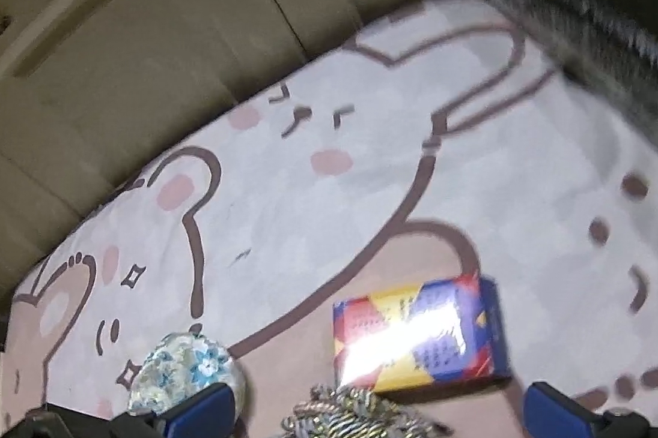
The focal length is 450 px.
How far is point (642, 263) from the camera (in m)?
0.233
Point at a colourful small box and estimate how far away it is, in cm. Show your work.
Pixel: (432, 332)
Edges: (335, 347), (501, 323)
Apparent span = sqrt((501 - 335)**2 + (347 - 323)**2) = 168 px
Physical span ~ 9.5 cm
Depth = focal length * physical span / apparent span = 450 * 9.5 / 168 = 25.4 cm
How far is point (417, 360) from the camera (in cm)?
23.4
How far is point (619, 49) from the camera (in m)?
0.233
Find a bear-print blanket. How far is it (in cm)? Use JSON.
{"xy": [432, 147], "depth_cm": 32.0}
